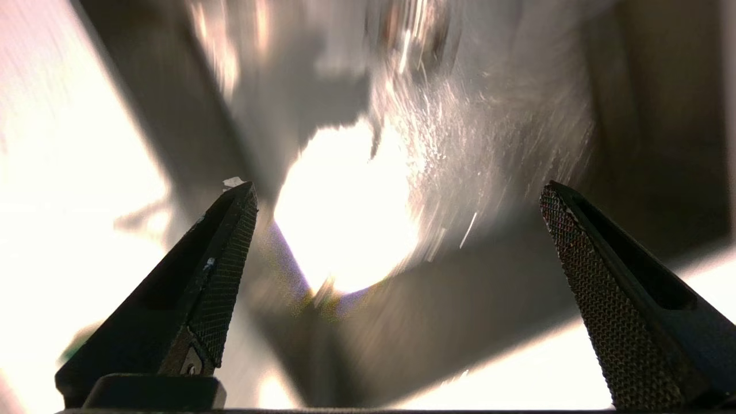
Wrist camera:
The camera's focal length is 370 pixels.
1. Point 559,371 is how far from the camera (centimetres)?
Roughly 32.1 centimetres.
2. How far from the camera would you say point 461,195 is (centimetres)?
Roughly 51.3 centimetres.
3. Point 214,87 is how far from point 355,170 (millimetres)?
Roughly 195 millimetres.
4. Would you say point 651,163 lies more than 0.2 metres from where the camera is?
Yes.
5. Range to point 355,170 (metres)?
Roughly 0.492 metres.
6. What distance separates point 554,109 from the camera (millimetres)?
Roughly 516 millimetres.
